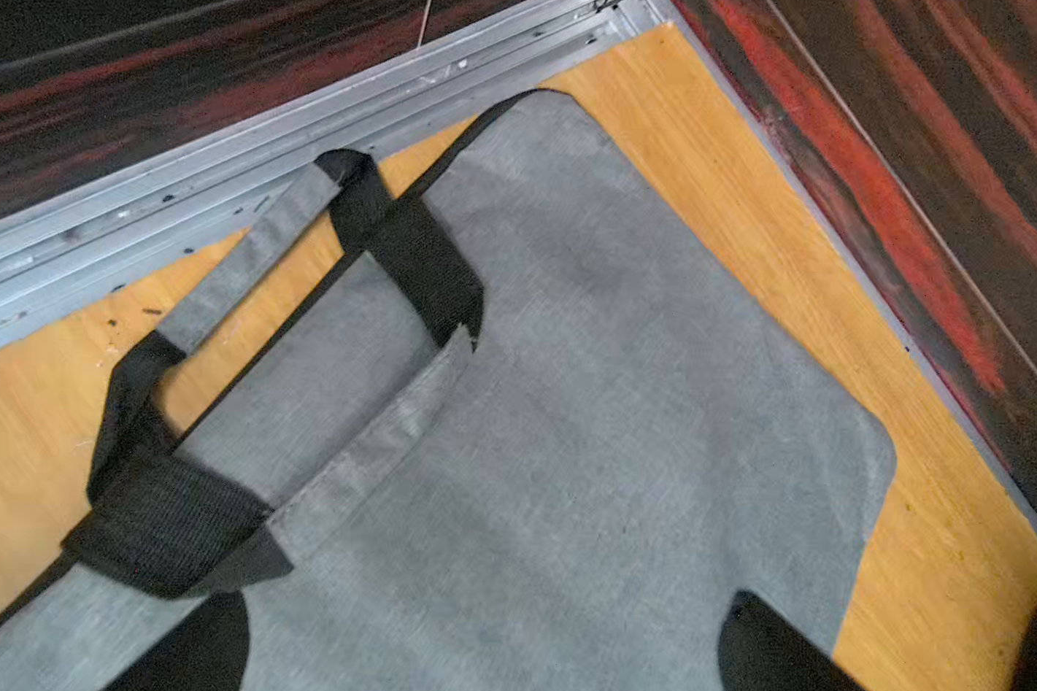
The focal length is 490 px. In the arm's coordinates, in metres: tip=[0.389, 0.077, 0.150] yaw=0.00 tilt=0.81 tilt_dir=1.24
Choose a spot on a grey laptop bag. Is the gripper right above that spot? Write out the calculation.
Grey laptop bag: pixel (429, 560)
Where the gripper would land: (378, 550)
Error right in the picture ≈ 0.020 m
Error up in the picture ≈ -0.004 m
Picture right, in the arm's axes = (cos(yaw), sin(yaw)) = (cos(0.00), sin(0.00)) = (1.000, 0.000)
Picture up, in the arm's axes = (-sin(yaw), cos(yaw)) = (0.000, 1.000)
Move = error right * picture right + error up * picture up = 0.020 * (1.000, 0.000) + (-0.004) * (0.000, 1.000) = (0.020, -0.004) m
New position = tip + move = (0.389, 0.077) + (0.020, -0.004) = (0.409, 0.073) m
Distance to move = sqrt(0.020^2 + (-0.004)^2) = 0.02040 m
Lined up (within 0.02 m)? 0.02040 >= 0.02, so no
